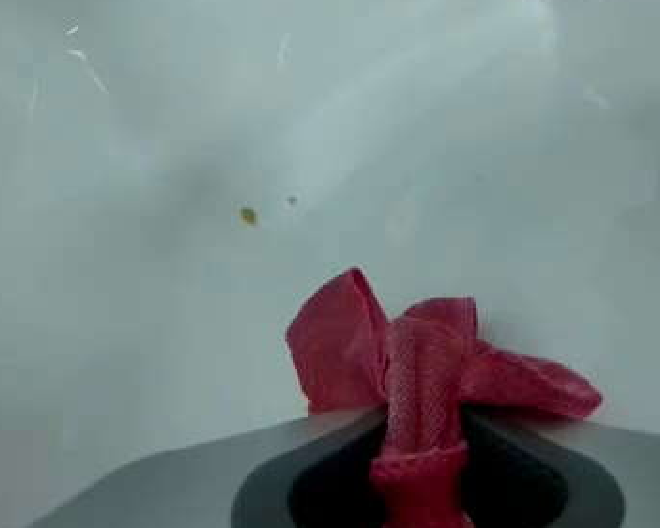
(1) Please report the distance between the lens and point (318, 374). [centimetres]
Solution: 11 cm
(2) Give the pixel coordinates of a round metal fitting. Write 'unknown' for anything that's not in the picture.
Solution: unknown
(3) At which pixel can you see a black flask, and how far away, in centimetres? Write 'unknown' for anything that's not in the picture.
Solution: unknown
